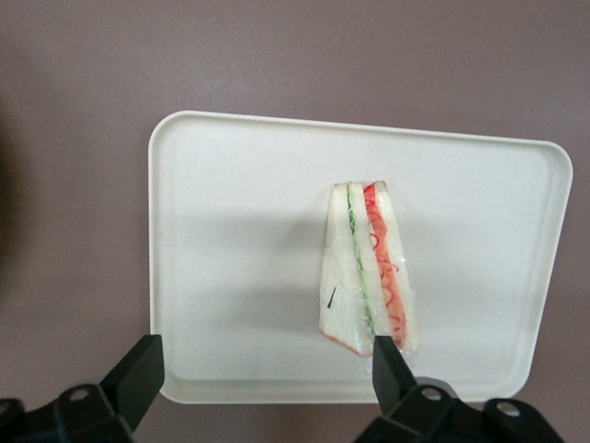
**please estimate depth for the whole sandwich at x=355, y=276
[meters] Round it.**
Roughly 0.26 meters from the viewpoint.

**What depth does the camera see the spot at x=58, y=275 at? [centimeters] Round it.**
31 centimeters, roughly.

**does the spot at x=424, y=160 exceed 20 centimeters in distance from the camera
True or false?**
true

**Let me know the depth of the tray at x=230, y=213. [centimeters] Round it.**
About 32 centimeters from the camera.

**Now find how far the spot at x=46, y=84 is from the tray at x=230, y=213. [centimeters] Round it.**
Close to 18 centimeters.

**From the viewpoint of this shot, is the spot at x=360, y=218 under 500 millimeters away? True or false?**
true

